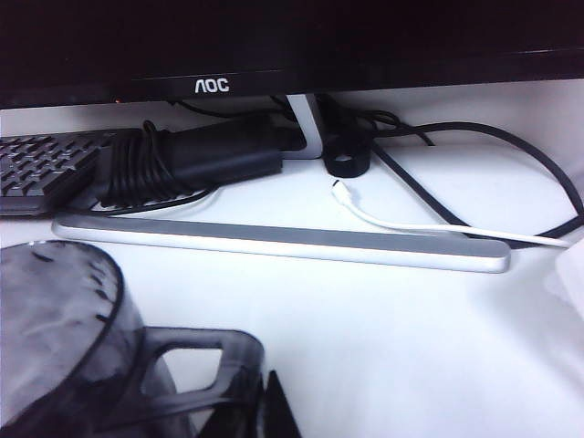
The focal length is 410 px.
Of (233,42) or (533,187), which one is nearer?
(233,42)

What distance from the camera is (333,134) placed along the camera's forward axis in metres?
0.338

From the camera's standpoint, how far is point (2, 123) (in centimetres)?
45.4

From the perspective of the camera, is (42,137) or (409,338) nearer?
(409,338)

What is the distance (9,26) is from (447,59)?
0.910 feet

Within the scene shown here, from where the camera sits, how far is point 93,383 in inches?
2.94

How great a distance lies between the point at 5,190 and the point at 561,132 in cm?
43.3

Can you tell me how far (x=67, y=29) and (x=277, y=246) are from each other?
0.191 meters

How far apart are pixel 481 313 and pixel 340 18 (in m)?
0.165

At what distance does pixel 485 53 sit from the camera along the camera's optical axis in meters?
0.211

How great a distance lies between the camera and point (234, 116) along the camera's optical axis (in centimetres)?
37.3

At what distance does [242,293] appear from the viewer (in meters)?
0.234

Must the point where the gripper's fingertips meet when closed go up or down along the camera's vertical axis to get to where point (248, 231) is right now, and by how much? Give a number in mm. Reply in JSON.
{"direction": "up", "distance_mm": 28}

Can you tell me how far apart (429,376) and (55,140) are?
396 millimetres

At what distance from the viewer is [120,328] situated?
8.4 cm

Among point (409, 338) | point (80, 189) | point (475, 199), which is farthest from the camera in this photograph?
point (80, 189)

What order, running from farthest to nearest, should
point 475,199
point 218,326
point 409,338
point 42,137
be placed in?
point 42,137 > point 475,199 > point 218,326 > point 409,338

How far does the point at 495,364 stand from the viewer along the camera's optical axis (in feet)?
0.581

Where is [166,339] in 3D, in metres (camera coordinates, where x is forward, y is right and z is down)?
(0.089, -0.028, 0.026)

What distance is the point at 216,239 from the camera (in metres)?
0.268

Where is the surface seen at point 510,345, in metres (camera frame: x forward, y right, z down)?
(0.184, 0.094, 0.056)

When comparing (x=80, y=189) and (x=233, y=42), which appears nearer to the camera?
(x=233, y=42)

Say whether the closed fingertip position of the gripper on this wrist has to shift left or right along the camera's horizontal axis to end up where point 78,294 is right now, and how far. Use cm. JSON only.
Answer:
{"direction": "left", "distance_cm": 4.4}

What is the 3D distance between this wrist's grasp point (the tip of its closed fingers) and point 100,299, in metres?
0.042

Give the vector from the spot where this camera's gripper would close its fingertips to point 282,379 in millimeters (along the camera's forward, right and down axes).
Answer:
(89, 2, 34)

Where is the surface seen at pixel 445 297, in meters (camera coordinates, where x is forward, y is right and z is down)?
(0.212, 0.075, 0.041)

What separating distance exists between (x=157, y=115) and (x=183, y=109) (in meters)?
0.032
